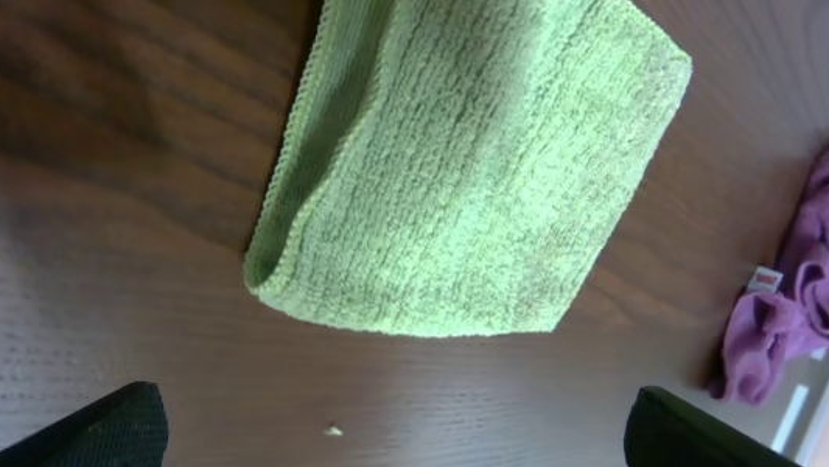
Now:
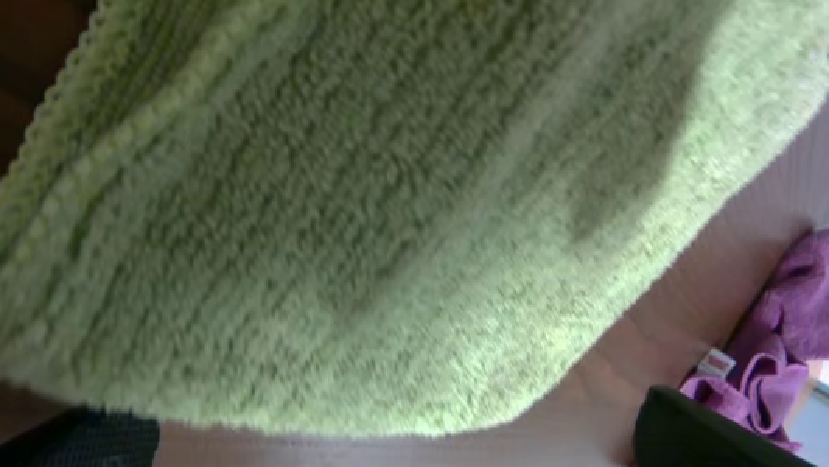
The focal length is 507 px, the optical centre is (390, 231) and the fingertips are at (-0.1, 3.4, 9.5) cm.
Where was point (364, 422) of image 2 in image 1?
[443, 325]
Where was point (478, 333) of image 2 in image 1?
[501, 267]
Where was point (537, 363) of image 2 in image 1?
[551, 283]
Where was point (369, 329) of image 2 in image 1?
[432, 269]
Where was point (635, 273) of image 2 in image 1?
[601, 210]
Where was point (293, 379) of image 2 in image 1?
[398, 300]
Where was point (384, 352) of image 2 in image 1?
[444, 282]
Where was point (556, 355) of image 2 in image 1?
[565, 276]
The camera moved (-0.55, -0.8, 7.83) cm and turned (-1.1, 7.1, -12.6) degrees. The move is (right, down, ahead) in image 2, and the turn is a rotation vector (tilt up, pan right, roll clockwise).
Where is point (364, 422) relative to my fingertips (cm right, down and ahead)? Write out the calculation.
In image 1: (443, 325)
Lens distortion: small
Corrected for the turn = (443, 325) rotated by (1.1, -7.1, 12.6) degrees = (360, 317)
Parallax in y = 317 - 422 = -105 px
Pixels from centre = 317 - 231 = 86 px
Depth = (focal length * move down - pixels from centre * move ahead) / parallax = (507 * (-0.8) - 86 * 7.83) / (-105) = (-405.6 - 673.38) / (-105) = -1078.98 / (-105) = 10.3 cm
Right of the camera = (x - centre x) * depth / focal length = (364 - 390) * 10.3 / 507 = -0.5 cm
Down from the camera = (y - centre y) * depth / focal length = (422 - 231) * 10.3 / 507 = 3.9 cm
From the fingertips = (right, down, depth) - fingertips = (-0.5, 3.9, 10.3) - (-0.1, 3.4, 9.5) = (-0.4, 0.5, 0.8) cm
Would closing now pinch that exact spot? yes
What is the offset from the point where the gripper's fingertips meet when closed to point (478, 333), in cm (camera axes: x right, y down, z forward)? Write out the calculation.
In image 1: (501, 267)
Lens distortion: small
Corrected for the turn = (501, 267) rotated by (1.1, -7.1, 12.6) degrees = (428, 273)
Parallax in y = 273 - 333 = -60 px
Pixels from centre = 273 - 231 = 42 px
Depth = (focal length * move down - pixels from centre * move ahead) / parallax = (507 * (-0.8) - 42 * 7.83) / (-60) = (-405.6 - 328.86) / (-60) = -734.46 / (-60) = 12.2 cm
Right of the camera = (x - centre x) * depth / focal length = (478 - 390) * 12.2 / 507 = 2.1 cm
Down from the camera = (y - centre y) * depth / focal length = (333 - 231) * 12.2 / 507 = 2.5 cm
From the fingertips = (right, down, depth) - fingertips = (2.1, 2.5, 12.2) - (-0.1, 3.4, 9.5) = (2.2, -0.9, 2.7) cm
Would closing now pinch that exact spot? no
